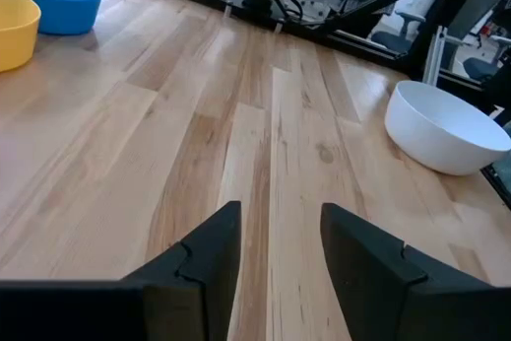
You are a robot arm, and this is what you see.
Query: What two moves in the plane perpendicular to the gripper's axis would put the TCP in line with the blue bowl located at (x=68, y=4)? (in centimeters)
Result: Left: 22.1 cm, then up: 10.6 cm
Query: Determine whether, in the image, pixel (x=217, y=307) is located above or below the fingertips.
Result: Below
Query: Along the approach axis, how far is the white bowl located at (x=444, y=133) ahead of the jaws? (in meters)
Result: 0.262 m
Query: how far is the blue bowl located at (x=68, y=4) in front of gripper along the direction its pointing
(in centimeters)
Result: 29.8 cm
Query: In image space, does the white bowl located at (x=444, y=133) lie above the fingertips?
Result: Yes
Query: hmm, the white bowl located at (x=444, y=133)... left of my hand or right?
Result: Right
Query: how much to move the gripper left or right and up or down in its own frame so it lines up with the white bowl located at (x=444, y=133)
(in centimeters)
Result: Right: 20.8 cm, then down: 3.3 cm
